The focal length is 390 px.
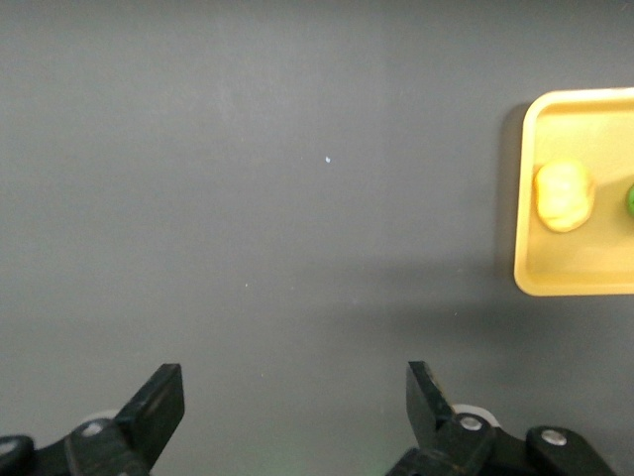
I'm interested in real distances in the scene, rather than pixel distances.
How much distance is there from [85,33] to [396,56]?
1.348ft

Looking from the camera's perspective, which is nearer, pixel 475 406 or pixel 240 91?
pixel 240 91

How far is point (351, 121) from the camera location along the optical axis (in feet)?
1.68

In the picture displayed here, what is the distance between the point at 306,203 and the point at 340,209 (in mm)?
48

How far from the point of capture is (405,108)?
507 millimetres

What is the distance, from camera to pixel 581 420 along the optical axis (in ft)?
1.93

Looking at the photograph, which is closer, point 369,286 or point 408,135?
point 408,135

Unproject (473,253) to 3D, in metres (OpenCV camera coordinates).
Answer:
(0.216, 0.016, 0.542)

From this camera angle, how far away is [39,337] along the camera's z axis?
1.949 feet

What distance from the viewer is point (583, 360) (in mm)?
567

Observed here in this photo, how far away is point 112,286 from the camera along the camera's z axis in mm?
573

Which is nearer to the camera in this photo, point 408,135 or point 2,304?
point 408,135

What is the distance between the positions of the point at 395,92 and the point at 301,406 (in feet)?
1.58

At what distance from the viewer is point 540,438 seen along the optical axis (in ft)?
0.32

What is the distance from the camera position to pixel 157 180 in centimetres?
53.8

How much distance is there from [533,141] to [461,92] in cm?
11.1

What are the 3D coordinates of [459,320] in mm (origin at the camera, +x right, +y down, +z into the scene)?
(204, 115, 563)
